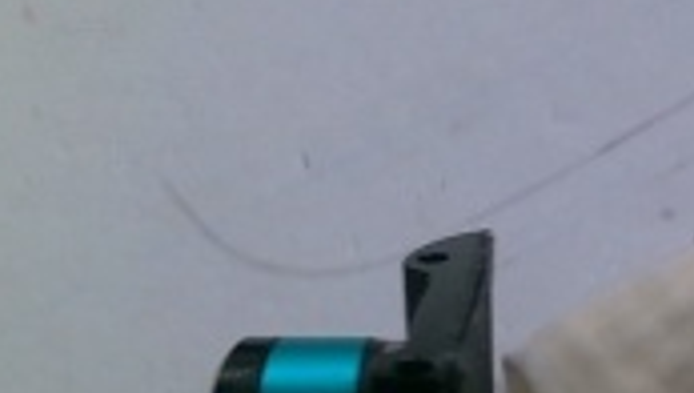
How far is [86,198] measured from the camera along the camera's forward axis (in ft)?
0.52

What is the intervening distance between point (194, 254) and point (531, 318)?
0.06 m

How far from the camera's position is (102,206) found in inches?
6.22

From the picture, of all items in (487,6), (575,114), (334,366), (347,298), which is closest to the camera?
(334,366)

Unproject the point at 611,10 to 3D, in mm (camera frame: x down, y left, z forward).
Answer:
(-41, -57, 185)

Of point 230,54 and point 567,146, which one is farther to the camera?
point 230,54

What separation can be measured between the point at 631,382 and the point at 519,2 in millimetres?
109

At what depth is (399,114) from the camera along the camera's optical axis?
168 millimetres

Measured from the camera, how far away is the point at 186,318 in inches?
5.56

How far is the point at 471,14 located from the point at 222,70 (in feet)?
0.17

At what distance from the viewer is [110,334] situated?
140 mm

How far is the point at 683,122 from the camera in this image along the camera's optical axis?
0.529 ft

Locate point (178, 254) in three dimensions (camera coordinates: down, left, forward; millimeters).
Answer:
(10, 26, 150)

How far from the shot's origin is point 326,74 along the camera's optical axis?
0.18m

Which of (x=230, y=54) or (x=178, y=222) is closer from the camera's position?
(x=178, y=222)

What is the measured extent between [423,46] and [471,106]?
0.79 inches

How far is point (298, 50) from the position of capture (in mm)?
182

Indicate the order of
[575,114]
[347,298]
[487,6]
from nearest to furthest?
[347,298]
[575,114]
[487,6]

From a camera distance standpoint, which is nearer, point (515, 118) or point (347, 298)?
point (347, 298)

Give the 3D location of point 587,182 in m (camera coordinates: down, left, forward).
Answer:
(-0.003, -0.043, 0.153)

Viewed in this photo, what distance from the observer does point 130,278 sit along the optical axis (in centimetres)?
14.7

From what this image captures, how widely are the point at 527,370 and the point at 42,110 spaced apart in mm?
112

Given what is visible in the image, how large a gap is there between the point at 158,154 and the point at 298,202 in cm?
2.8
